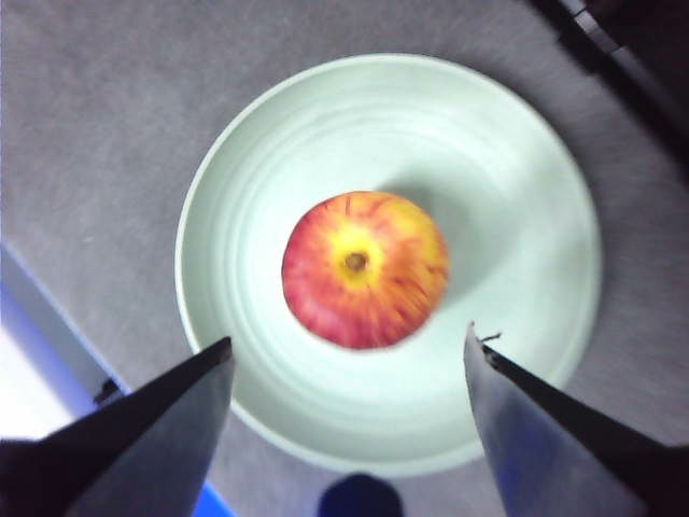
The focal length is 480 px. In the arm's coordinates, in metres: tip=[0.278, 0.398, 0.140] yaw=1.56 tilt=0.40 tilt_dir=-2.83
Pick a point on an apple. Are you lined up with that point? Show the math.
Apple: at (364, 261)
Going straight down, the gripper lands at: (370, 325)
Error right in the image ≈ -0.002 m
Error up in the image ≈ 0.025 m
Image right, in the arm's axes = (cos(yaw), sin(yaw)) = (cos(1.56), sin(1.56)) = (0.011, 1.000)
Image up, in the arm's axes = (-sin(yaw), cos(yaw)) = (-1.000, 0.011)
Move = error right · image right + error up · image up = -0.002 · (0.011, 1.000) + 0.025 · (-1.000, 0.011) = (-0.025, -0.002) m
New position = tip + move = (0.278, 0.398) + (-0.025, -0.002) = (0.253, 0.396) m
Distance to move = √((-0.025)² + (-0.002)²) = 0.025 m
Lined up (within 0.02 m)? 0.025 ≥ 0.02, so no
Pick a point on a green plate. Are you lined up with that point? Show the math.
Green plate: at (420, 128)
Going straight down, the gripper lands at: (370, 325)
Error right in the image ≈ 0.019 m
Error up in the image ≈ 0.090 m
Image right, in the arm's axes = (cos(yaw), sin(yaw)) = (cos(1.56), sin(1.56)) = (0.011, 1.000)
Image up, in the arm's axes = (-sin(yaw), cos(yaw)) = (-1.000, 0.011)
Move = error right · image right + error up · image up = 0.019 · (0.011, 1.000) + 0.090 · (-1.000, 0.011) = (-0.090, 0.020) m
New position = tip + move = (0.278, 0.398) + (-0.090, 0.020) = (0.188, 0.418) m
Distance to move = √((-0.090)² + 0.020²) = 0.092 m
Lined up (within 0.02 m)? 0.092 ≥ 0.02, so no
